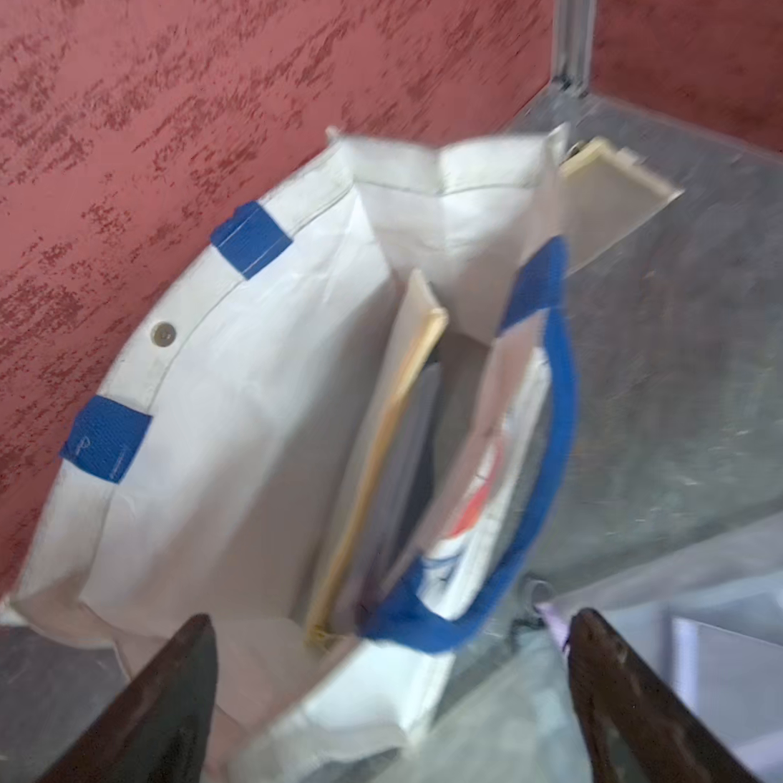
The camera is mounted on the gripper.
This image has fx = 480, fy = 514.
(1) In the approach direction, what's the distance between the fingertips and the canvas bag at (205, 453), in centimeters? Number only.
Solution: 19.8
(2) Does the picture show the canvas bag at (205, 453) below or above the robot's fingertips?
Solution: above
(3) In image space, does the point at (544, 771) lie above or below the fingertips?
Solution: below
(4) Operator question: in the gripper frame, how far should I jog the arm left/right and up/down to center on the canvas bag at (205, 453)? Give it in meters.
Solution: left by 0.125, down by 0.107
